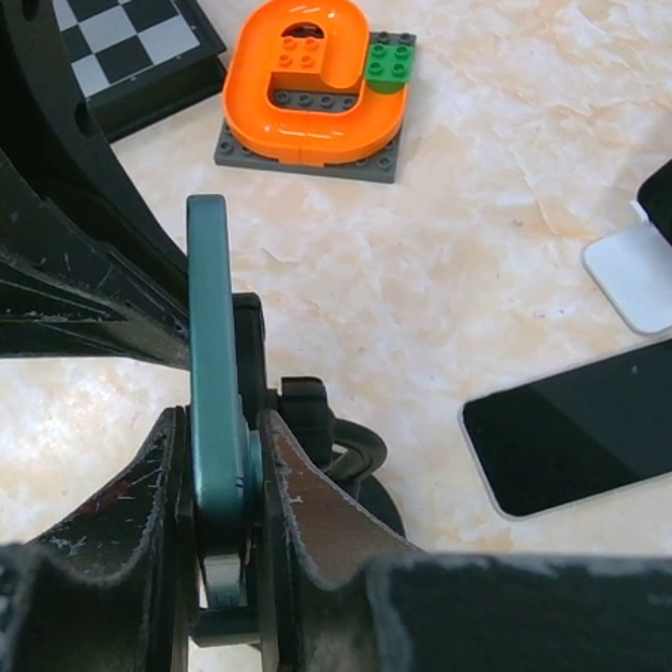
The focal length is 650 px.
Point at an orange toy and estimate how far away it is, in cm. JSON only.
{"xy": [302, 36], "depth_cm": 48.0}
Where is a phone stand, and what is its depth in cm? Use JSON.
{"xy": [659, 296], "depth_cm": 38.4}
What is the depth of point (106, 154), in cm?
16.6
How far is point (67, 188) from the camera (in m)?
0.162
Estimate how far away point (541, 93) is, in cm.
45.8
